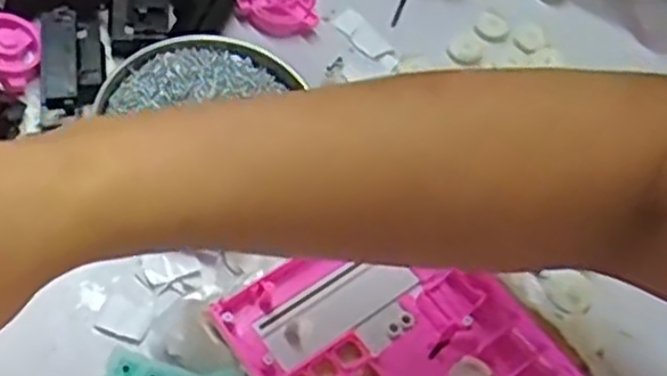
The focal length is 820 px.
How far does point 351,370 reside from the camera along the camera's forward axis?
413 mm

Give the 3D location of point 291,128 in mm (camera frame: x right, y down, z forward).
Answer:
(-14, -20, 273)

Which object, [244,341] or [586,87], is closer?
[586,87]

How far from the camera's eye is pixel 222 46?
0.527 meters

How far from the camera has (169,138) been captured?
0.846 ft

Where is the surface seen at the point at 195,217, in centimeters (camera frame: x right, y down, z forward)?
(-4.4, 0.9, 25.8)

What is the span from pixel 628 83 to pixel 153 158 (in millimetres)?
176

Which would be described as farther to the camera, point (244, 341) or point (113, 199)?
point (244, 341)

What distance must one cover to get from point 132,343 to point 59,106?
0.469 feet

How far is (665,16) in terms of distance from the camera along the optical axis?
61.2 cm

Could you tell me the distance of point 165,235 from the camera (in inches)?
10.13

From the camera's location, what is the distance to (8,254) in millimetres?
228

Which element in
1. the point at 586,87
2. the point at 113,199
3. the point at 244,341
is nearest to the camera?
the point at 113,199

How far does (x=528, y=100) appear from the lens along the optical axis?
30.6 centimetres

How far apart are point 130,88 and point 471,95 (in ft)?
0.840

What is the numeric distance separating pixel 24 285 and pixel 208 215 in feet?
0.199

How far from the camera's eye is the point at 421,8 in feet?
1.927

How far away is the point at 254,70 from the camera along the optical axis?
1.709 feet

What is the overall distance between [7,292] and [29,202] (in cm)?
2.7

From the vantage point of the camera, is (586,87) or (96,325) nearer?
(586,87)

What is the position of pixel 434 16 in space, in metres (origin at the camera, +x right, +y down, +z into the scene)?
(0.070, -0.122, 0.588)

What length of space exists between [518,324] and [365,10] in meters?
0.260

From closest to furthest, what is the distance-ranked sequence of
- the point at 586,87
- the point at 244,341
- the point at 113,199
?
1. the point at 113,199
2. the point at 586,87
3. the point at 244,341
